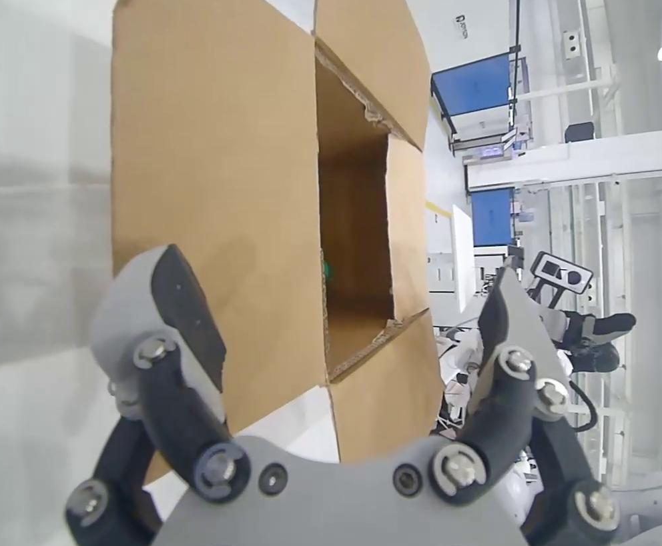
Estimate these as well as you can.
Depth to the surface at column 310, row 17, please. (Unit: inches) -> 64.9 in
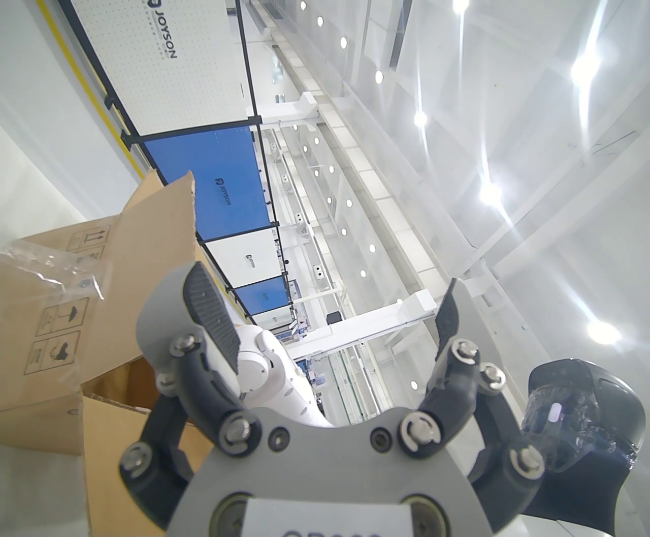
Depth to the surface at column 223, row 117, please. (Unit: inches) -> 81.6 in
